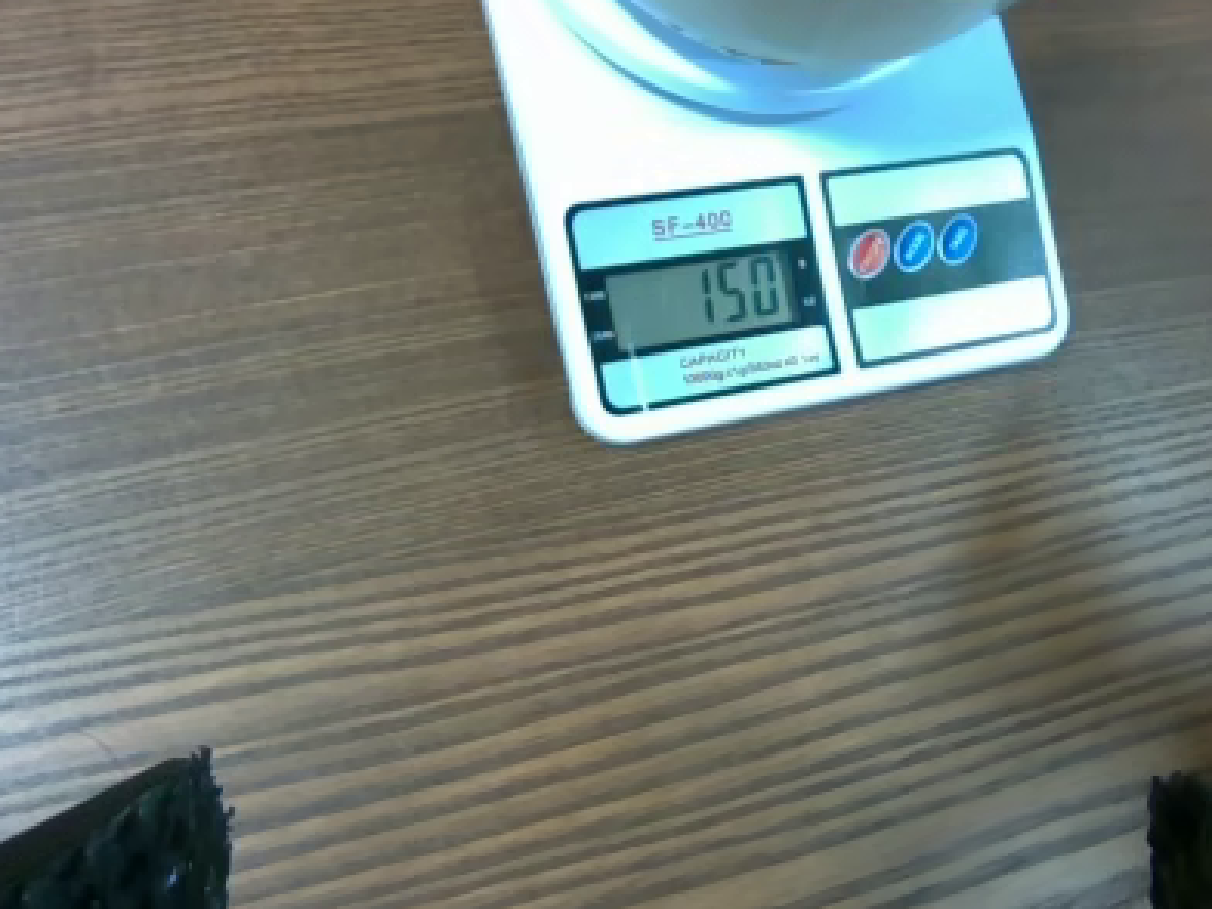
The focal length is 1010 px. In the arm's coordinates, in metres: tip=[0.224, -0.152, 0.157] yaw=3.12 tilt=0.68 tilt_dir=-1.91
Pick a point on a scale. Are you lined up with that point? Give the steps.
Scale: pixel (697, 289)
Spot straight below the gripper: (549, 719)
Gap right in the image: about 0.033 m
Gap up in the image: about 0.111 m
Image right, in the arm's axes = (cos(yaw), sin(yaw)) = (cos(3.12), sin(3.12)) = (-1.000, 0.022)
Image up, in the arm's axes = (-sin(yaw), cos(yaw)) = (-0.022, -1.000)
Move = gap right * image right + gap up * image up = 0.033 * (-1.000, 0.022) + 0.111 * (-0.022, -1.000) = (-0.035, -0.110) m
New position = tip + move = (0.224, -0.152) + (-0.035, -0.110) = (0.189, -0.262) m
Length of the move = sqrt((-0.035)^2 + (-0.110)^2) = 0.115 m
Lined up (within 0.02 m)? 0.115 >= 0.02, so no
